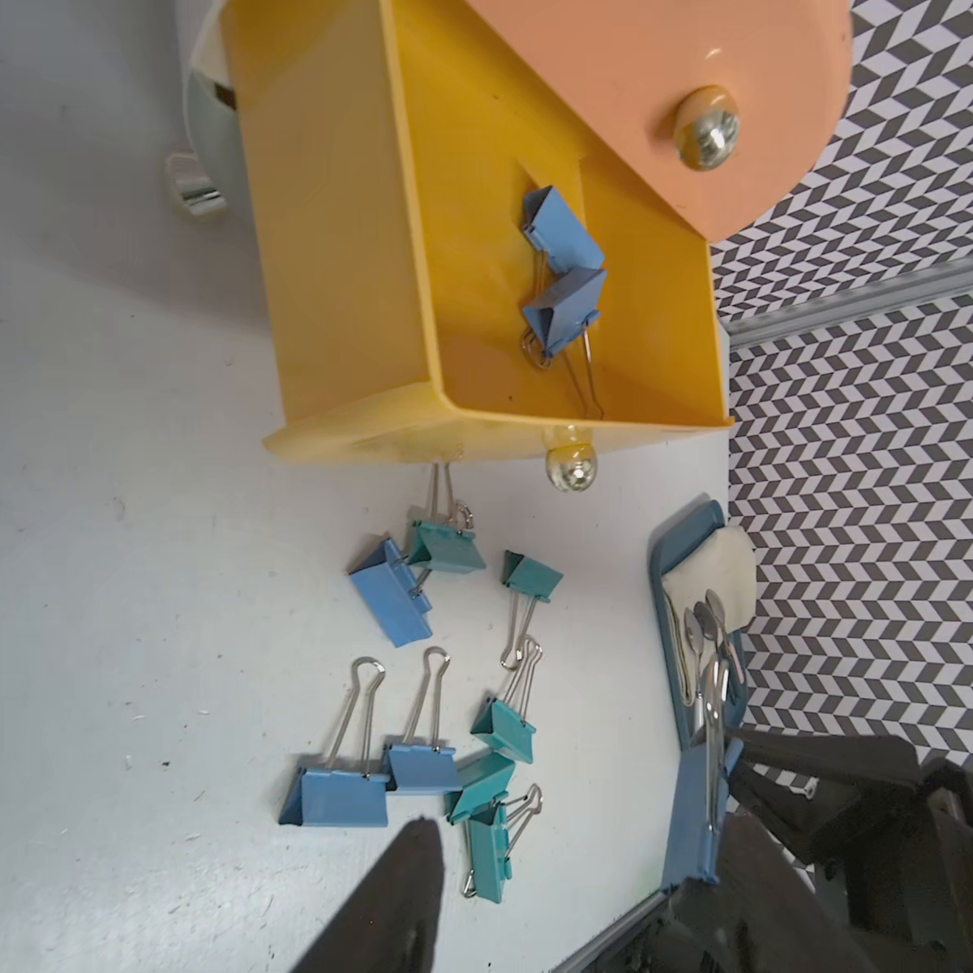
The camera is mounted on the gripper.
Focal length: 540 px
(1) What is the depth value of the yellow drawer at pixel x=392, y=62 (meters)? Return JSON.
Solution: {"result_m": 0.129}
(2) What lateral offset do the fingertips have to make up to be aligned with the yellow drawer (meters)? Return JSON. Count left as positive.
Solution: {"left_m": 0.038}
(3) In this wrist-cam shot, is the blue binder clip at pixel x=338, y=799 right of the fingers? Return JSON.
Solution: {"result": false}
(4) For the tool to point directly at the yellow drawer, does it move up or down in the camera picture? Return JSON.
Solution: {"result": "up"}
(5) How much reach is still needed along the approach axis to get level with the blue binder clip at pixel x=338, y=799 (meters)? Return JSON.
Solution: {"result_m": 0.127}
